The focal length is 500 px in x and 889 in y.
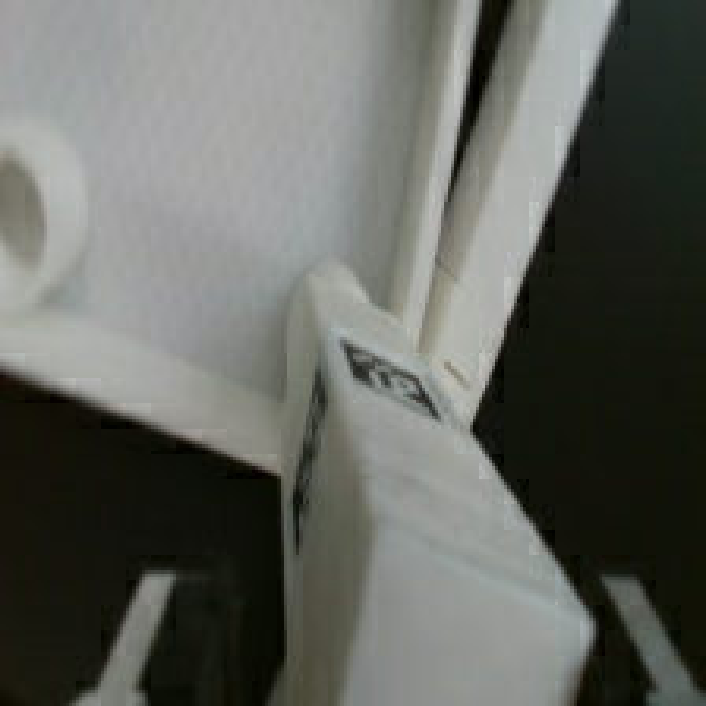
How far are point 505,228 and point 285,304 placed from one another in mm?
81

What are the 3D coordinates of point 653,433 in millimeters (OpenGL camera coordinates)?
(131, -22, -222)

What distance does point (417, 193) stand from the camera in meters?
0.175

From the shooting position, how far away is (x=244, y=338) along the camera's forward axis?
18.7 cm

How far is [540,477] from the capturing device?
216 mm

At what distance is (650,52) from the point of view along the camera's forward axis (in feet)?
0.644

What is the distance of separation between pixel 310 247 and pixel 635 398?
146 millimetres

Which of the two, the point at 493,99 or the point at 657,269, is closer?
the point at 493,99

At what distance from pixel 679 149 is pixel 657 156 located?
0.033 feet

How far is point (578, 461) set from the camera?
0.218 metres

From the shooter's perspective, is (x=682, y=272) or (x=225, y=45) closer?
(x=225, y=45)

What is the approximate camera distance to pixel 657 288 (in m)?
0.212

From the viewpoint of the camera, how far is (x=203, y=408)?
168mm

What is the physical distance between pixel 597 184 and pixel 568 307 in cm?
2.9

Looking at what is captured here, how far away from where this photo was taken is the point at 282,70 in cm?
17.4

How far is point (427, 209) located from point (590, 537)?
0.410 feet

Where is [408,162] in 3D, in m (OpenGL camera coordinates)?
(0.019, 0.039, -0.186)

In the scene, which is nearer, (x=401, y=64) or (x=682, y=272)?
(x=401, y=64)

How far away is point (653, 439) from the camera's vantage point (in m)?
0.222

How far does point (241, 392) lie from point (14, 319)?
0.072 m

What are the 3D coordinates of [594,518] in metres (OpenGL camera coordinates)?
(0.106, -0.043, -0.224)
